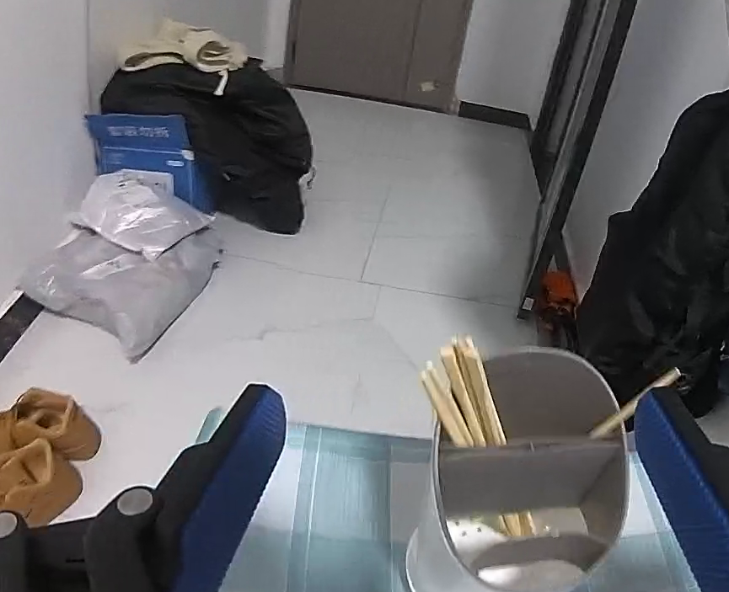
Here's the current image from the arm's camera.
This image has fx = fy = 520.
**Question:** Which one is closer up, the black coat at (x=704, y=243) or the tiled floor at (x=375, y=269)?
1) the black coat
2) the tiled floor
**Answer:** 1

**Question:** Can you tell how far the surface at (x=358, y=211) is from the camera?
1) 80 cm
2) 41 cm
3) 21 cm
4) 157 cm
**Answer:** 4

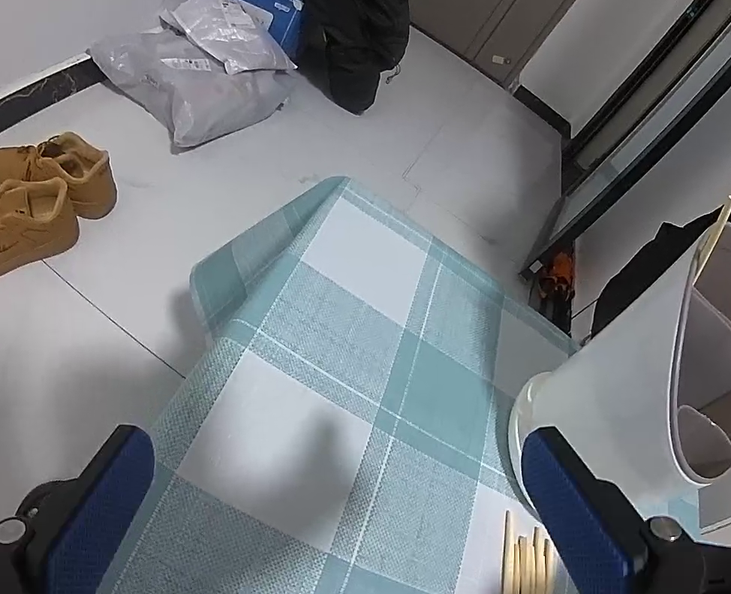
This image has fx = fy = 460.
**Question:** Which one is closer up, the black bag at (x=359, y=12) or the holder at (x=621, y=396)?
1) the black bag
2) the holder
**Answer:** 2

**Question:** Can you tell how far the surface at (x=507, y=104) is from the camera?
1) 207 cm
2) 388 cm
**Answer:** 1

